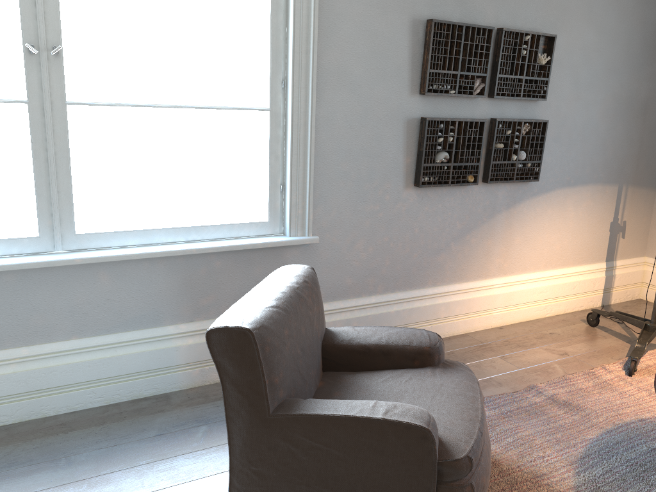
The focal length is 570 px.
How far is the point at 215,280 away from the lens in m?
3.00

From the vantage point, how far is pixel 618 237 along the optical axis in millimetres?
4542

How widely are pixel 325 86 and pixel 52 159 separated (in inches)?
55.1

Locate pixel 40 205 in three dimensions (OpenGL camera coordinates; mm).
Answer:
(-1298, 164, -2567)

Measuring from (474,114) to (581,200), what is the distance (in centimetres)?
127

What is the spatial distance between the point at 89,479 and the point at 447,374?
1495mm

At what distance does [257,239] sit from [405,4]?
1.55 m

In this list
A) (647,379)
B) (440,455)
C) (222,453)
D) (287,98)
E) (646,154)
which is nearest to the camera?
(440,455)

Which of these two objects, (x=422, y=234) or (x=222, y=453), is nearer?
(x=222, y=453)

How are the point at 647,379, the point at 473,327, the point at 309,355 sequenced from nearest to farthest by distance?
the point at 309,355, the point at 647,379, the point at 473,327

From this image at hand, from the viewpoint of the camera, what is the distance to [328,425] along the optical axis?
180 centimetres

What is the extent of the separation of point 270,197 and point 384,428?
1634 mm

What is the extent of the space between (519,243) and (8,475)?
10.8ft

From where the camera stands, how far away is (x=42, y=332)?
8.71 ft

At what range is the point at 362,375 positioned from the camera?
2370mm

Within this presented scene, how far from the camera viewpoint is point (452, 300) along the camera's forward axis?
3.80 metres

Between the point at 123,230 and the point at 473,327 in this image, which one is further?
the point at 473,327

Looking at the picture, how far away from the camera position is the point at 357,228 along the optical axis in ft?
11.0

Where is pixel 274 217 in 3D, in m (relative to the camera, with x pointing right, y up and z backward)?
(-0.29, 0.14, -3.12)

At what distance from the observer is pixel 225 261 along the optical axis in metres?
3.01

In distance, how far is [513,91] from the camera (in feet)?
11.9

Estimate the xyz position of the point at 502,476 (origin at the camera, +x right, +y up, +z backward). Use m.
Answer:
(0.72, -0.97, -2.34)

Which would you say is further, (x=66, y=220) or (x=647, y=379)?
(x=647, y=379)
